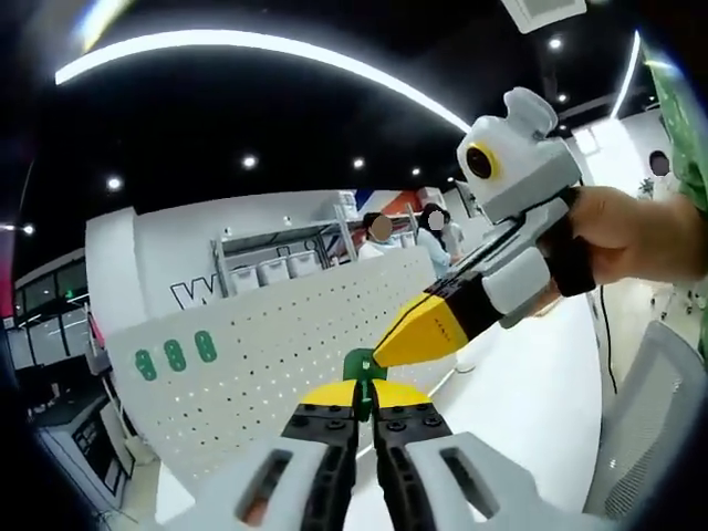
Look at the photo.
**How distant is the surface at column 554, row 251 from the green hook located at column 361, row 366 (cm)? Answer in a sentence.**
The Euclidean distance from the green hook located at column 361, row 366 to the surface at column 554, row 251 measures 12.1 centimetres.

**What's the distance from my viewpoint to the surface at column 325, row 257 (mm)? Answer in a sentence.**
From where the picture was taken, the surface at column 325, row 257 is about 3249 millimetres away.

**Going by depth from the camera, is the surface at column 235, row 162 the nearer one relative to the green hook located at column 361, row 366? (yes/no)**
No

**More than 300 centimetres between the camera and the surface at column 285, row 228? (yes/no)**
No

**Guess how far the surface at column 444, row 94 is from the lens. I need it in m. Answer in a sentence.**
The estimated depth of the surface at column 444, row 94 from the camera is 2.325 metres.

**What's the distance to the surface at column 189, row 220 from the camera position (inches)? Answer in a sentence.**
Along the camera's viewing axis, the surface at column 189, row 220 is 86.7 inches out.

